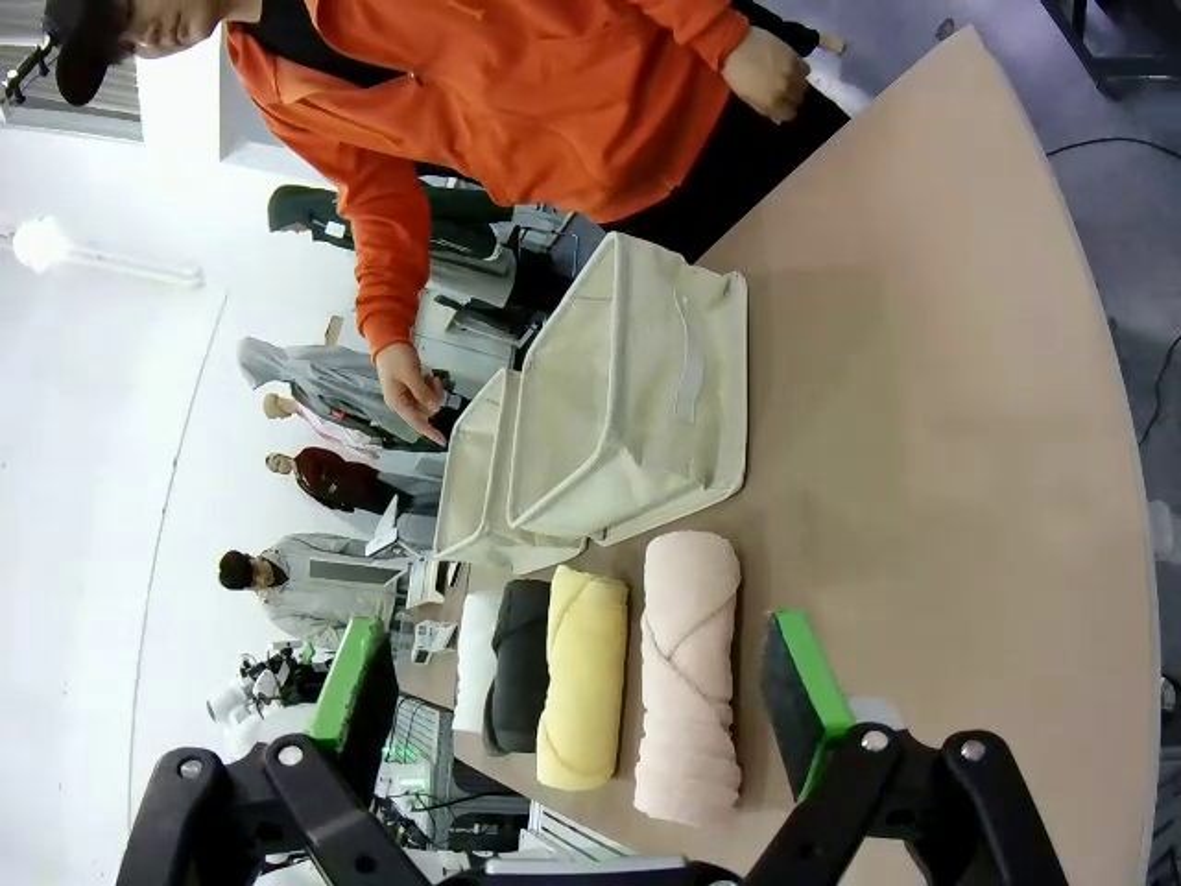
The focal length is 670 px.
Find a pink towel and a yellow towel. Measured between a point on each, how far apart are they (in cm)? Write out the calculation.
Pink towel: at (687, 770), depth ≈ 43.3 cm
Yellow towel: at (587, 604), depth ≈ 64.0 cm
Difference across the image ≈ 10.5 cm
Depth difference = 64.0 - 43.3 = 20.7 cm
Total distance = √(difference across the image² + depth difference²) = √(10.5² + 20.7²) = 23.2 cm
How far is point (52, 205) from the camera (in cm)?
346.3
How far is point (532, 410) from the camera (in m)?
0.779
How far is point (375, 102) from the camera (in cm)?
66.2
